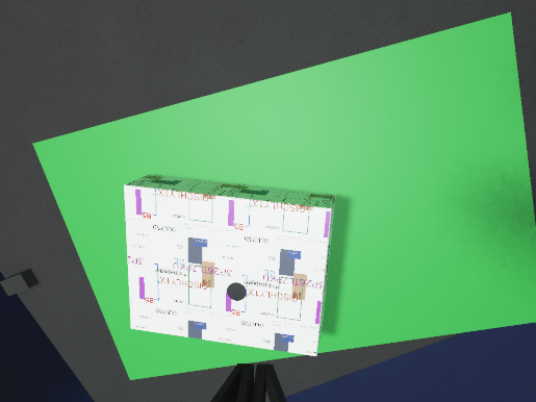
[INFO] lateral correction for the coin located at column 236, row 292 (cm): left 6
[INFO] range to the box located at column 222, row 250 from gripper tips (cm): 32
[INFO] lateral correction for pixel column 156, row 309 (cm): left 15
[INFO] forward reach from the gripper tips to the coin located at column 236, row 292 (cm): 28
